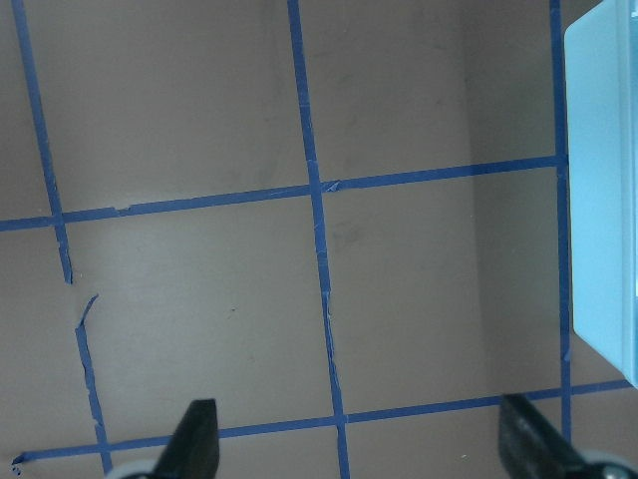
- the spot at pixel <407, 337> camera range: 0.468m
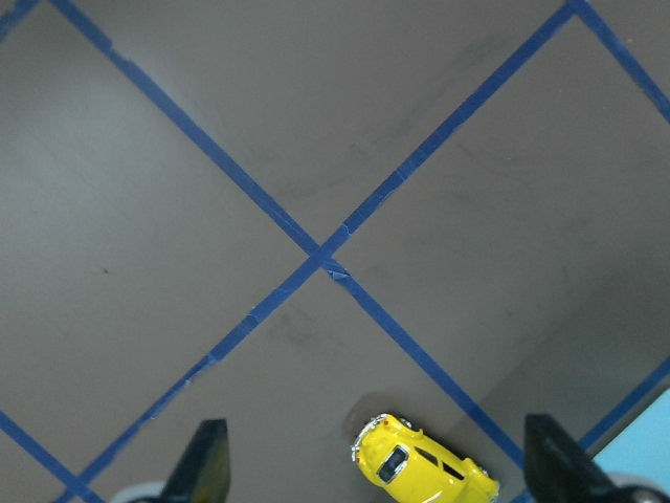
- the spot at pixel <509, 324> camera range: 0.344m
